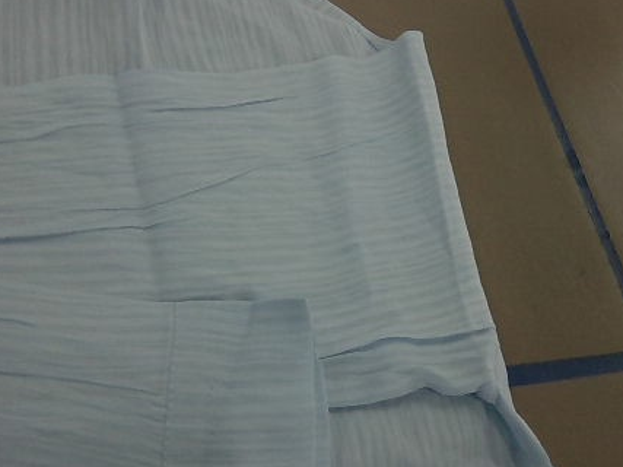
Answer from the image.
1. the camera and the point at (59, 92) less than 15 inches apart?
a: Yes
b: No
a: Yes
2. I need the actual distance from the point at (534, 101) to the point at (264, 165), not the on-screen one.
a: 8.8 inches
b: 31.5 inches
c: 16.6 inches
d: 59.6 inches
a: 8.8 inches
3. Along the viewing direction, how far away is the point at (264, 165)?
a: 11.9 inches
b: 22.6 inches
a: 11.9 inches
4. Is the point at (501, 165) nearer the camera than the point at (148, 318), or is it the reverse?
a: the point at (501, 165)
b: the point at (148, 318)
b: the point at (148, 318)
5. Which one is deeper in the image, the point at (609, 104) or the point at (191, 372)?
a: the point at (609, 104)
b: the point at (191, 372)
a: the point at (609, 104)
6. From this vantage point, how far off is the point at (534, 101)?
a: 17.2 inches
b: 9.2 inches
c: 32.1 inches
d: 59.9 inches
a: 17.2 inches
